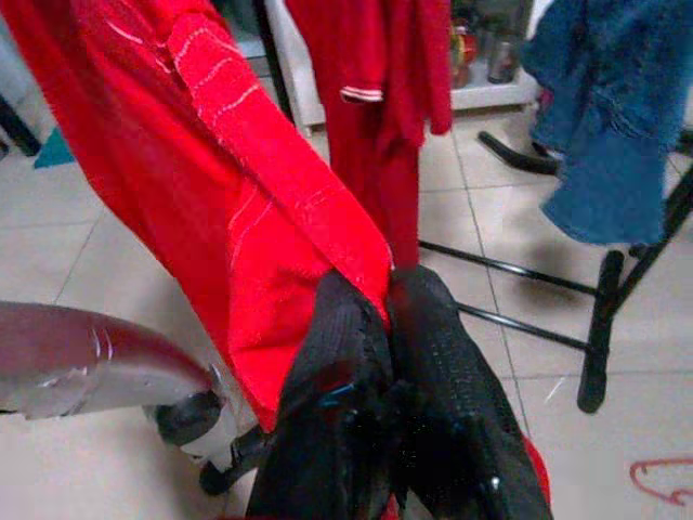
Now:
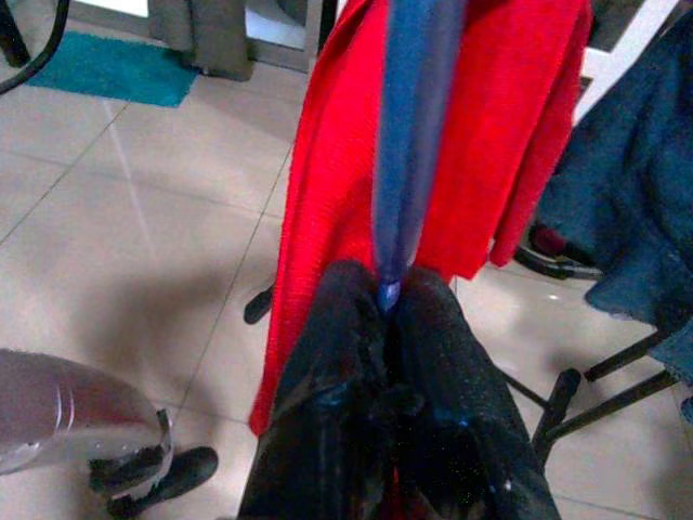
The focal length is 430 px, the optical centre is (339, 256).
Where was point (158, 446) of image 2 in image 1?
[210, 392]
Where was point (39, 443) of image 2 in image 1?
[86, 369]
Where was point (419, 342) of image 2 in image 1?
on the gripper
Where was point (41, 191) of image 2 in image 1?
[78, 246]
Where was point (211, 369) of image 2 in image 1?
hidden
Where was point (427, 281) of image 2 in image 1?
on the gripper
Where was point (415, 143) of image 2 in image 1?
moved
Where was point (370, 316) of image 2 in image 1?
on the gripper
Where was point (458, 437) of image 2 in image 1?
on the gripper
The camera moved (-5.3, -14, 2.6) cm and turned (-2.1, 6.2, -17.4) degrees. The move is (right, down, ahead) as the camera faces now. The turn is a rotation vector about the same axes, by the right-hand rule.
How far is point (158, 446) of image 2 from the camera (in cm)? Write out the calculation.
In image 1: (210, 392)
Lens distortion: small
Corrected for the turn = (210, 392) rotated by (2.1, -6.2, 17.4) degrees = (125, 327)
Disparity in y = 327 − 446 = -119 px
Pixels from centre = 327 − 256 = 71 px
Depth = (focal length × move down − pixels from centre × move ahead) ÷ disparity = (430 × (-14) − 71 × 2.6) ÷ (-119) = (-6020 − 184.6) ÷ (-119) = -6204.6 ÷ (-119) = 52.1 cm
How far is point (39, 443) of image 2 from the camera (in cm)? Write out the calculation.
In image 1: (86, 369)
Lens distortion: small
Corrected for the turn = (86, 369) rotated by (2.1, -6.2, 17.4) degrees = (-1, 267)
Disparity in y = 267 − 443 = -176 px
Pixels from centre = 267 − 256 = 11 px
Depth = (focal length × move down − pixels from centre × move ahead) ÷ disparity = (430 × (-14) − 11 × 2.6) ÷ (-176) = (-6020 − 28.6) ÷ (-176) = -6048.6 ÷ (-176) = 34.4 cm
